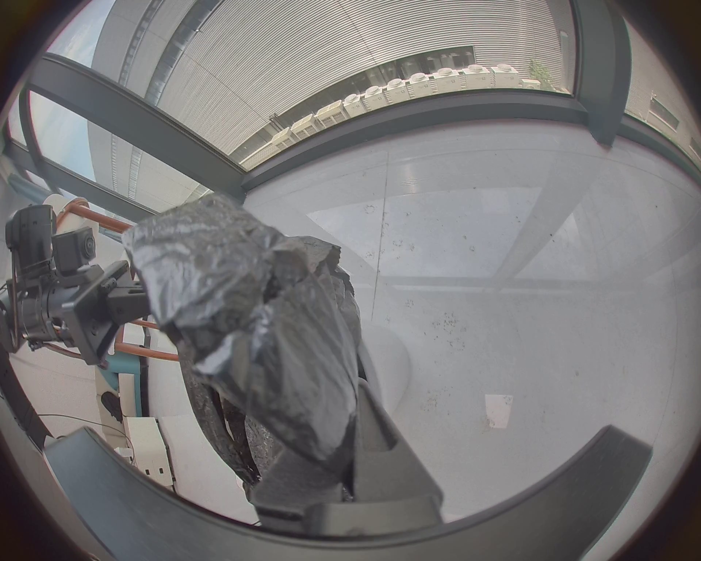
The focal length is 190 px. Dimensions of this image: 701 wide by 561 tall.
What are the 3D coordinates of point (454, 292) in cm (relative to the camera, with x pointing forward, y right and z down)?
(32.2, 19.4, 1.9)

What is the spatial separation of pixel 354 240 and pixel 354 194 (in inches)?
5.77

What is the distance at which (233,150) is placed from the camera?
684 millimetres

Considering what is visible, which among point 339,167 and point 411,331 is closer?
point 411,331

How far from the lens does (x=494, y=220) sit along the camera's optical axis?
307 mm

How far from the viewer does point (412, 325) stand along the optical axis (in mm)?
347

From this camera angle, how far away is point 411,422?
0.298 m

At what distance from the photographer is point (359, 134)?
1.672 feet

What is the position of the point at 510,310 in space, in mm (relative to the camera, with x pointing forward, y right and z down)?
(264, 280, 50)

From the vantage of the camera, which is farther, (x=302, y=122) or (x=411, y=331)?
(x=302, y=122)

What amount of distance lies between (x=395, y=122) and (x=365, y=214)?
0.307 metres

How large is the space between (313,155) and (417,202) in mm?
462

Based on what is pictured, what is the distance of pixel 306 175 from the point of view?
0.639 m

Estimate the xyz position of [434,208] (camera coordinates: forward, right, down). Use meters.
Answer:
(0.376, 0.186, -0.160)

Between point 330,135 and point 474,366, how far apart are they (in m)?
0.763

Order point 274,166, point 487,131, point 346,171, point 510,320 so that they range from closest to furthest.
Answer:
point 510,320 → point 487,131 → point 346,171 → point 274,166

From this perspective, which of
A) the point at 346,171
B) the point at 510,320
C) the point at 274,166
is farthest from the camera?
the point at 274,166

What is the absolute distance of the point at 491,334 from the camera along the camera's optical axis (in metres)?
0.274

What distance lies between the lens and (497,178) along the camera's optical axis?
314 mm

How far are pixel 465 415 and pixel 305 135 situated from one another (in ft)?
3.108

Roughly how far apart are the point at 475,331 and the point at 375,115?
0.653 meters

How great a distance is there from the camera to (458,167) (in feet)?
1.199

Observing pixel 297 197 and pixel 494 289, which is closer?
pixel 494 289
